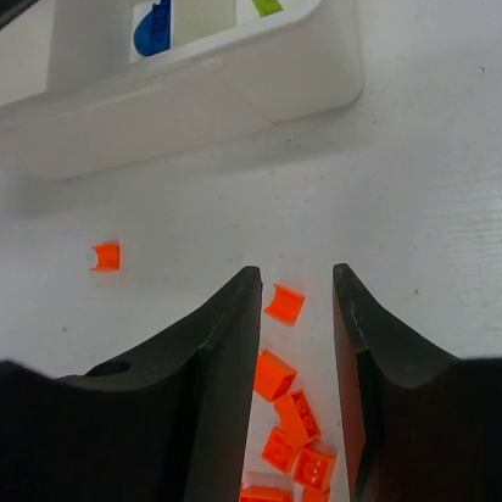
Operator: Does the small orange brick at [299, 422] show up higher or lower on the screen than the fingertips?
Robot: Lower.
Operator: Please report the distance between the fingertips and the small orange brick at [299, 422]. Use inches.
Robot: About 4.3 inches.
